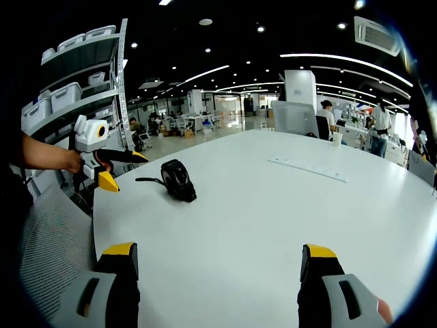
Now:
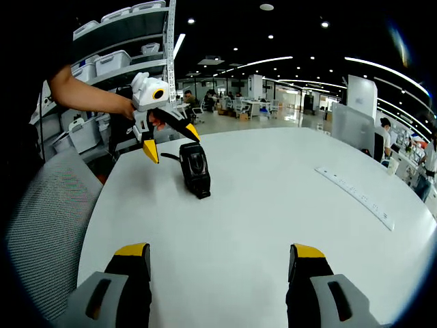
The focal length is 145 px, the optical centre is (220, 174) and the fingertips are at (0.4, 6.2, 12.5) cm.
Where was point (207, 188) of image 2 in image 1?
[193, 192]
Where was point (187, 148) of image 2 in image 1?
[170, 165]
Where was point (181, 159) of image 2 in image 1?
[166, 175]
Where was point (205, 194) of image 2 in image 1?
[193, 197]
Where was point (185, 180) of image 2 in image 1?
[170, 192]
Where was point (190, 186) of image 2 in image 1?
[178, 194]
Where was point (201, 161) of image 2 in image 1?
[184, 172]
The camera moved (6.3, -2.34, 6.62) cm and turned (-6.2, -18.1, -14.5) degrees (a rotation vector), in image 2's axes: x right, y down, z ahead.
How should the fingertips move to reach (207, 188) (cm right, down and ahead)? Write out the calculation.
In image 1: (193, 192)
Lens distortion: small
With the camera's turn undone = (193, 192) rotated by (6.2, 18.1, 14.5) degrees = (237, 175)
Parallax in x = 237 − 207 = 30 px
Pixels from centre = 237 − 220 = 17 px
Depth = (focal length × move right − pixels from centre × move ahead) / parallax = (145 × 6.3 − 17 × 6.62) / 30 = (913.5 − 112.54) / 30 = 800.96 / 30 = 26.7 cm
Right of the camera = (x − centre x) × depth / focal length = (207 − 220) × 26.7 / 145 = -2.4 cm
Down from the camera = (y − centre y) × depth / focal length = (188 − 174) × 26.7 / 145 = 2.6 cm
Offset = (right, down, depth) − fingertips = (-2.4, 2.6, 26.7) − (0.4, 6.2, 12.5) = (-2.8, -3.6, 14.2) cm
Between the fingers? no
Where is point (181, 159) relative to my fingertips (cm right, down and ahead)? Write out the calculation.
In image 1: (166, 175)
Lens distortion: too large to triangulate
Depth by eye ≈ 29.4 cm
Right of the camera = (x − centre x) × depth / focal length = (181 − 220) × 29.4 / 145 = -7.9 cm
Down from the camera = (y − centre y) × depth / focal length = (159 − 174) × 29.4 / 145 = -3.0 cm
Offset = (right, down, depth) − fingertips = (-7.9, -3.0, 29.4) − (0.4, 6.2, 12.5) = (-8.3, -9.2, 16.9) cm
Between the fingers? no
